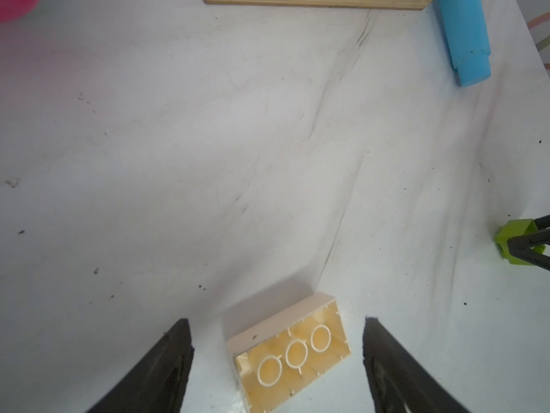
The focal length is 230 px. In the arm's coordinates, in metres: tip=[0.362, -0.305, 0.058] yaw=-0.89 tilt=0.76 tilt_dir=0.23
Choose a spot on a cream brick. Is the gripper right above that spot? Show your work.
Cream brick: at (290, 352)
Where the gripper would land: (249, 307)
Error right in the image ~ 0.018 m
Error up in the image ~ -0.019 m
Image right, in the arm's axes = (cos(yaw), sin(yaw)) = (cos(-0.89), sin(-0.89)) = (0.629, -0.777)
Image up, in the arm's axes = (-sin(yaw), cos(yaw)) = (0.777, 0.629)
Move = error right * image right + error up * image up = 0.018 * (0.629, -0.777) + (-0.019) * (0.777, 0.629) = (-0.003, -0.026) m
Target = tip + move = (0.362, -0.305) + (-0.003, -0.026) = (0.359, -0.331) m
Length of the move = sqrt((-0.003)**2 + (-0.026)**2) = 0.026 m
Lined up (within 0.02 m)? 0.026 >= 0.02, so no
